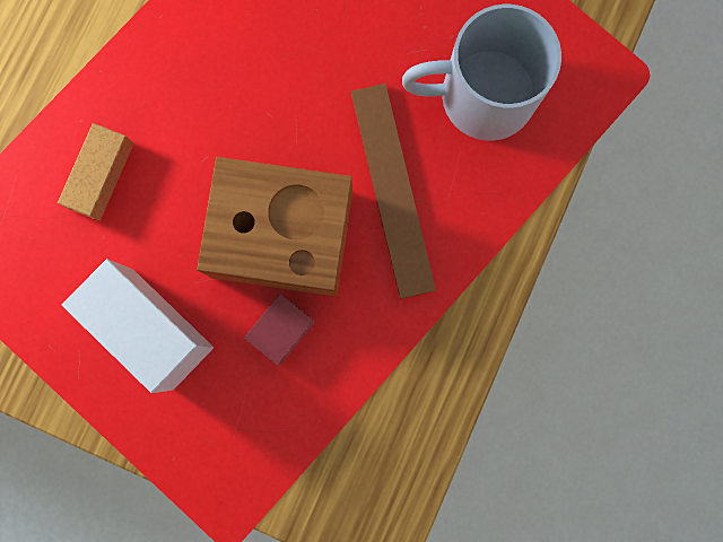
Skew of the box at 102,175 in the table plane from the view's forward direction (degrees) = 23 deg
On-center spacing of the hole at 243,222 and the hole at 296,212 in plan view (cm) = 4.0 centimeters
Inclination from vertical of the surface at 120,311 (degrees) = 90 deg
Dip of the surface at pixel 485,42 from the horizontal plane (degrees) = 90 deg
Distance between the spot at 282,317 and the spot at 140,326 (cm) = 11.2 centimeters
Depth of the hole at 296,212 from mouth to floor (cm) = 0.7 centimeters
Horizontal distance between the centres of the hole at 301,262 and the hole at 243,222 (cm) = 5.4 centimeters
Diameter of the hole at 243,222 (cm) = 1.7 centimeters
